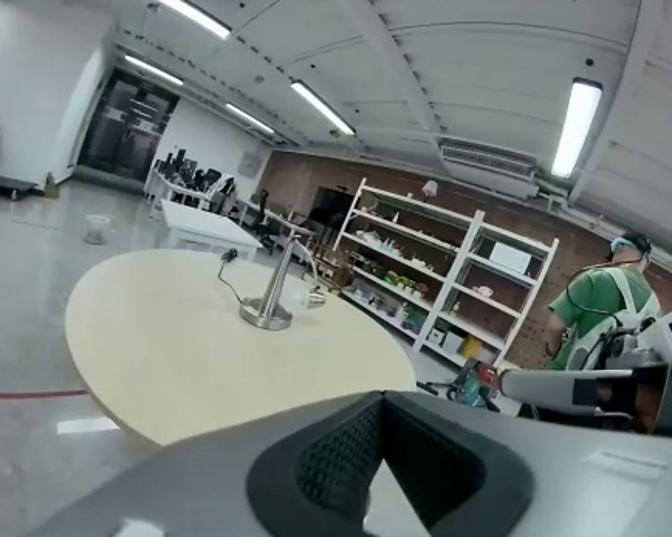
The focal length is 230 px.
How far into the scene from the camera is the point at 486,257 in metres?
2.990

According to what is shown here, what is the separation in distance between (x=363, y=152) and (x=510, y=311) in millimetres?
4266

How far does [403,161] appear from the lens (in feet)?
13.576

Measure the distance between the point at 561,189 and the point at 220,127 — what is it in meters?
7.046

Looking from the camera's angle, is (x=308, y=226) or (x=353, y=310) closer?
(x=353, y=310)

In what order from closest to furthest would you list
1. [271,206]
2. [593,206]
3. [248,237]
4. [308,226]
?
[248,237]
[593,206]
[308,226]
[271,206]

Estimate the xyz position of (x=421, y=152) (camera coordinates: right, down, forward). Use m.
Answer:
(1.482, -2.134, 3.781)

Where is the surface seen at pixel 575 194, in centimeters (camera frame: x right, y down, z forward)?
(287.7, -99.0, 189.3)

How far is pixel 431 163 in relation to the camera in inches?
148.13

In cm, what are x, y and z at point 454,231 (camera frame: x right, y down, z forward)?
(185.3, -61.4, 335.0)

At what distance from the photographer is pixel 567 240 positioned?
2.283 meters

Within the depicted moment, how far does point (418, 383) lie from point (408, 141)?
3761 millimetres

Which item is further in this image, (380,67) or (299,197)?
(299,197)

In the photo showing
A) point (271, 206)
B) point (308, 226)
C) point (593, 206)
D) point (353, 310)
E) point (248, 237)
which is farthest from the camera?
point (271, 206)

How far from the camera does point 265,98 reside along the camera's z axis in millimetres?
4259

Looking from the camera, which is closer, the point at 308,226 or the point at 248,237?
the point at 248,237

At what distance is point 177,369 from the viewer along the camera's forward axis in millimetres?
366

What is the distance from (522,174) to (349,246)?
3127 mm

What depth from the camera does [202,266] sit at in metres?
0.866

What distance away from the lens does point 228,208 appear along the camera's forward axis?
4340 mm

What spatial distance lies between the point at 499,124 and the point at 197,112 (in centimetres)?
620.7

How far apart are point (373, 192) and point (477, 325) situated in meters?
2.731

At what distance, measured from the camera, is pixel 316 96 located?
2.782 m
